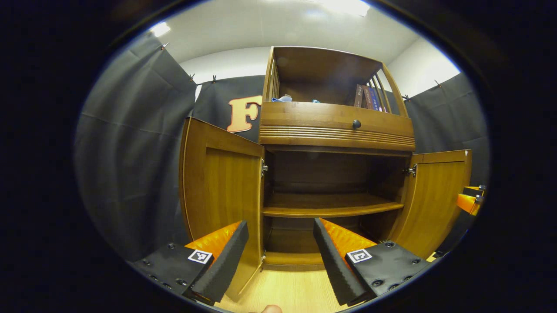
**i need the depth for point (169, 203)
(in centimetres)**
64.3 centimetres.

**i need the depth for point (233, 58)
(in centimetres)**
106.6 centimetres.

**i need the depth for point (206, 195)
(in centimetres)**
16.2 centimetres.

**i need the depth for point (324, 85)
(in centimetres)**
77.7 centimetres.

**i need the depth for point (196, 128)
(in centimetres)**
14.0 centimetres.

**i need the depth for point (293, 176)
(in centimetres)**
70.5 centimetres.

